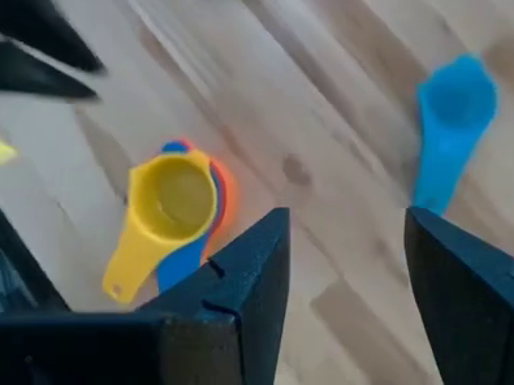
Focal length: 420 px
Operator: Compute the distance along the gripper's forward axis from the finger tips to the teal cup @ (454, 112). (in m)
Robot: Approx. 0.267 metres.
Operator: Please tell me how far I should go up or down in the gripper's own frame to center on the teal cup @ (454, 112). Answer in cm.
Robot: You'd move 4.3 centimetres down.
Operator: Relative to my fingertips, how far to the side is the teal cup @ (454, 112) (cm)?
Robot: 11.5 centimetres right, approximately.
